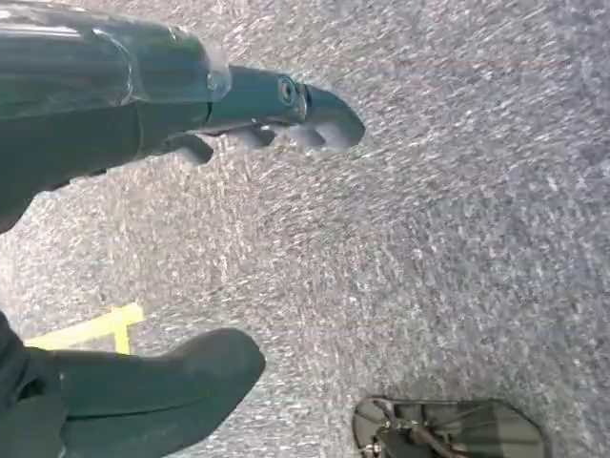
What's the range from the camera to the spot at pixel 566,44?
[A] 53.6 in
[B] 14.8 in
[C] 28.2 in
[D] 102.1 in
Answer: B
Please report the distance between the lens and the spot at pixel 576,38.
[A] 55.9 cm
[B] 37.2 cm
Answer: B
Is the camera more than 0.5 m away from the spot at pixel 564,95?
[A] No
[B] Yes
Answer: A
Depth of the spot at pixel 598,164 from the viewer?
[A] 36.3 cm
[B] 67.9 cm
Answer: A
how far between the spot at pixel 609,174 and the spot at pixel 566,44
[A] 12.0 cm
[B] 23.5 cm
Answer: A
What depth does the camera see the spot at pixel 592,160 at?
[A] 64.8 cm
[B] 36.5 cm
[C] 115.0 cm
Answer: B
